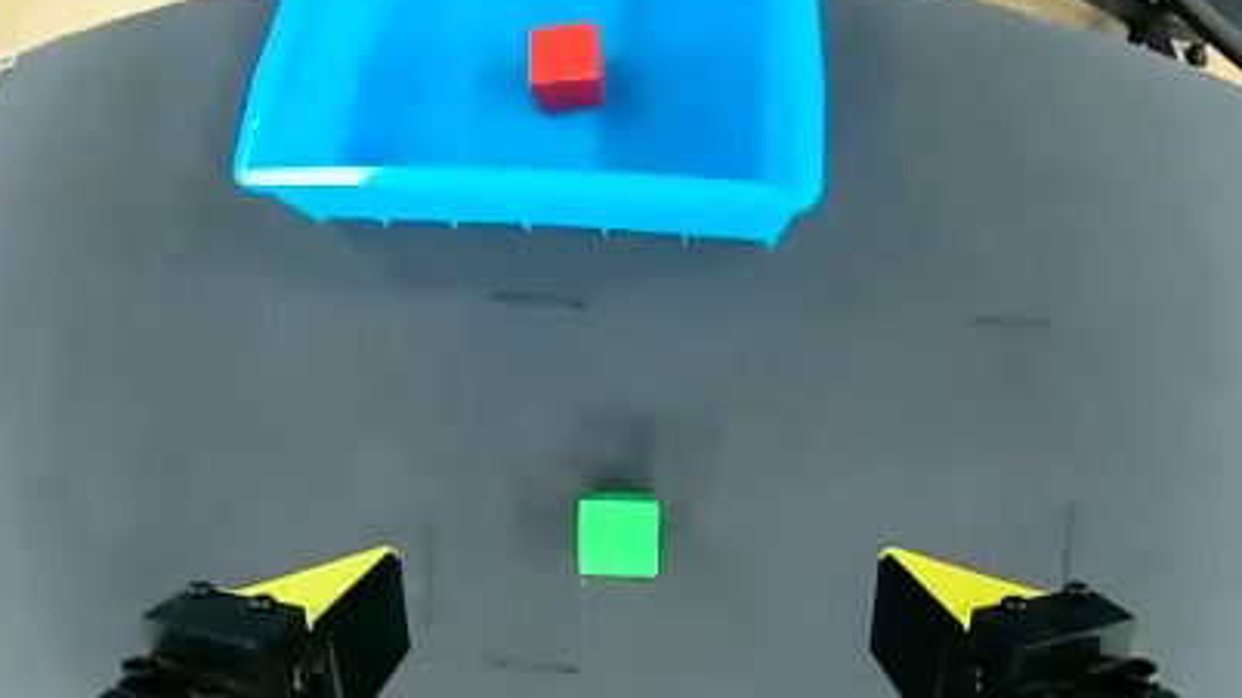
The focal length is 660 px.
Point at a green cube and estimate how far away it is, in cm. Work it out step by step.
Position in the image: (619, 545)
Opposite edges: (579, 537), (659, 537)
Span in pixels = 659 − 579 = 80 px
Actual span ≈ 3.0 cm
Depth = focal length × actual span / span in pixels = 660 × 3.0 / 80 = 24.8 cm
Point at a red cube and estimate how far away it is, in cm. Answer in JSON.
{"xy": [563, 60], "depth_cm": 25.7}
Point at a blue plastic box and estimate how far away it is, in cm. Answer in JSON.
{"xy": [390, 106], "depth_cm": 28.7}
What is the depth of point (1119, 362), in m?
0.27
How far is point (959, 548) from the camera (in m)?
0.26
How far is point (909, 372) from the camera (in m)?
0.27
